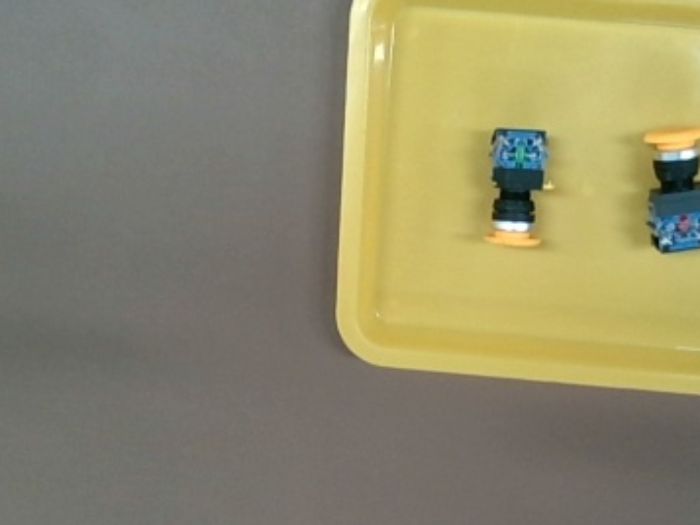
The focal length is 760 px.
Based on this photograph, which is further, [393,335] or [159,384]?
[159,384]

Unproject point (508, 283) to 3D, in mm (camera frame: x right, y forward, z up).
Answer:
(114, 538, -15)

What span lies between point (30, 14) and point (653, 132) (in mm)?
427

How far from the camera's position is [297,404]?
0.58 m

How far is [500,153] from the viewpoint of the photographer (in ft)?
1.62

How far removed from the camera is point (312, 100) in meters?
0.54

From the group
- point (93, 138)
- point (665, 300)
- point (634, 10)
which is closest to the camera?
point (634, 10)

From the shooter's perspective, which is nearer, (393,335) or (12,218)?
(393,335)

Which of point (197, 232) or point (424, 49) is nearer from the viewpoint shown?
point (424, 49)

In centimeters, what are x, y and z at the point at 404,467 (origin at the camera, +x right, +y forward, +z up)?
(4.3, 57.4, -15.9)

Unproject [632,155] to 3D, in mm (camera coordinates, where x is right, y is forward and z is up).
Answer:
(193, 511, 73)

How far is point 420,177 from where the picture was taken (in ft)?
1.75

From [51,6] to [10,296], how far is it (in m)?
0.21

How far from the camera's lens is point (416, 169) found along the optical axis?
1.748 feet

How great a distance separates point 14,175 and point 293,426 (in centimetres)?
27.0

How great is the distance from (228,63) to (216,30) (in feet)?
0.07

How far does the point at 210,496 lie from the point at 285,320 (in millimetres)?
162

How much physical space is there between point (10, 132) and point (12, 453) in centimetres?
25.1

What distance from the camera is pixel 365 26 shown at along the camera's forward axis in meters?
0.49

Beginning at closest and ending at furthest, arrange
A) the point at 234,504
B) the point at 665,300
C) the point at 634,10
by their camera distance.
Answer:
the point at 634,10 → the point at 665,300 → the point at 234,504

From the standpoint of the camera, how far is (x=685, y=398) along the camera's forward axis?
1.749 ft

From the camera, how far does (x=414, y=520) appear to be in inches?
22.87

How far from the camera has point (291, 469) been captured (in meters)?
0.59
